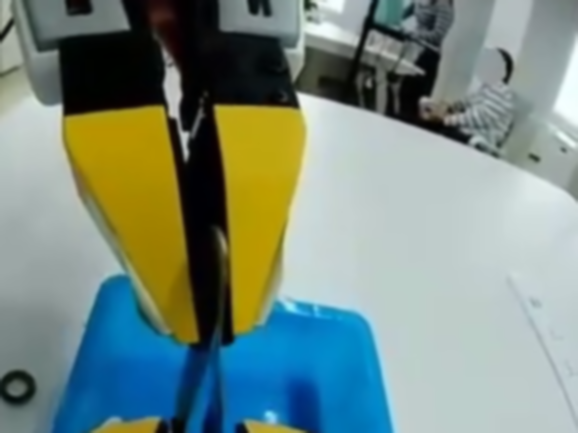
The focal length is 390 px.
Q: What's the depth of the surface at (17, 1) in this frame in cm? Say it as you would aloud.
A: Seven centimetres.
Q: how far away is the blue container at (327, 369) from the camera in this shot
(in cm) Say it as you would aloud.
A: Eighteen centimetres.
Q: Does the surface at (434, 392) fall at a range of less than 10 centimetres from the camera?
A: No.
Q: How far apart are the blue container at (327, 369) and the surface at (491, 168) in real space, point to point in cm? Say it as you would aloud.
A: Sixty-eight centimetres.
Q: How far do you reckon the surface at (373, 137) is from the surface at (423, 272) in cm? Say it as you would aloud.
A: Thirty-two centimetres.
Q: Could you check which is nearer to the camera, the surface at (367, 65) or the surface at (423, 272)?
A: The surface at (423, 272).
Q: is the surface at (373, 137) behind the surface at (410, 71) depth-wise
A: No.
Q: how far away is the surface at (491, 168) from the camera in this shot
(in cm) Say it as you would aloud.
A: Seventy-one centimetres.
